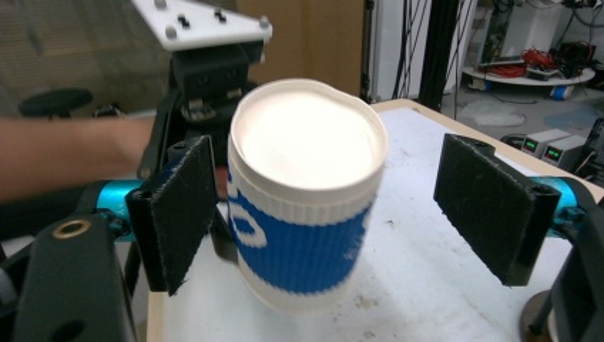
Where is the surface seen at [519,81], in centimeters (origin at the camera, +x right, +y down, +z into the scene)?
(164.7, -67.1, 233.5)

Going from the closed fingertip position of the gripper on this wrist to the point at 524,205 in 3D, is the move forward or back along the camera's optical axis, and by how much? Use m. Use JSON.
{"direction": "back", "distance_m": 0.043}

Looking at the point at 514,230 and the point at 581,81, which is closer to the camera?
the point at 514,230

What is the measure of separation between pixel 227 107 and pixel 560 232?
18.0 centimetres

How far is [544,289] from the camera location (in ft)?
0.923

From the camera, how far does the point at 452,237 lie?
343mm

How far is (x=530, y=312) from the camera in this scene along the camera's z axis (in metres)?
0.255

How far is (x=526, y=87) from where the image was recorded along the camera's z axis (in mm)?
2600

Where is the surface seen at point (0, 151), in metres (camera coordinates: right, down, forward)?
(-0.288, -0.018, 0.294)

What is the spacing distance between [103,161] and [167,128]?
16.9 cm

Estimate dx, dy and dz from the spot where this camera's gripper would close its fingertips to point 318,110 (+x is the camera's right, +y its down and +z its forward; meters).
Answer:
(-0.002, -0.033, 0.026)

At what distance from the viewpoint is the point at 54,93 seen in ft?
5.775

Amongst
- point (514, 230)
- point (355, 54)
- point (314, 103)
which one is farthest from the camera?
point (355, 54)

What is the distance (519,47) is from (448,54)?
1.807 meters

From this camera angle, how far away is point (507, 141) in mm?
1829

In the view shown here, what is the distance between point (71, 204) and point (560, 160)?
71.73 inches

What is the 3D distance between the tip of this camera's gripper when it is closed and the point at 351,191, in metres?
0.009

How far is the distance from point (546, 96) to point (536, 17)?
0.616 metres

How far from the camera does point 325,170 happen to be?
118mm

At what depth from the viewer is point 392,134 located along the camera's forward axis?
0.569 m

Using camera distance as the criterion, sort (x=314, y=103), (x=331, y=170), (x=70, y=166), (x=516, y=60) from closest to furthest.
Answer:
(x=331, y=170)
(x=314, y=103)
(x=70, y=166)
(x=516, y=60)

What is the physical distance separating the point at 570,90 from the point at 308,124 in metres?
3.071

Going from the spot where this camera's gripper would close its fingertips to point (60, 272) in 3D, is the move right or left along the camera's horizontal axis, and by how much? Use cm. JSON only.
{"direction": "left", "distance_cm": 4.8}

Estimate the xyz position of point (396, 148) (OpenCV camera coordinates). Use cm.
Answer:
(15.9, -3.6, 52.3)

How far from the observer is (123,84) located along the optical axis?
2.239m

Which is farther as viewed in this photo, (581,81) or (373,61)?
(581,81)

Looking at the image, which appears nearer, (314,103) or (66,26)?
(314,103)
